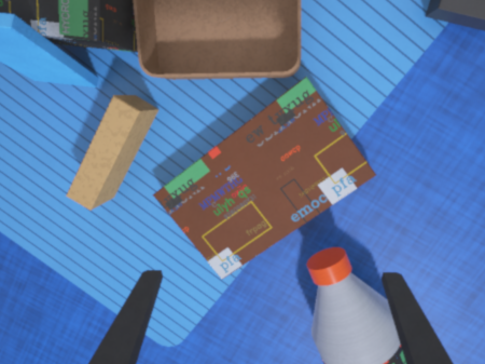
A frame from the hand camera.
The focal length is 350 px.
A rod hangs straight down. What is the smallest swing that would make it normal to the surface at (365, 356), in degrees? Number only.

5

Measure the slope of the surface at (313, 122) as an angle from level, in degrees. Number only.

0

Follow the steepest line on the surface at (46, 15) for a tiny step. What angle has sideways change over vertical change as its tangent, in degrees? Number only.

90

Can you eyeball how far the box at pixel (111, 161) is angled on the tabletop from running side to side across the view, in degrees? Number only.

60

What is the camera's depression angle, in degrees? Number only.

74

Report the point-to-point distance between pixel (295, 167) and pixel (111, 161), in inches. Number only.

5

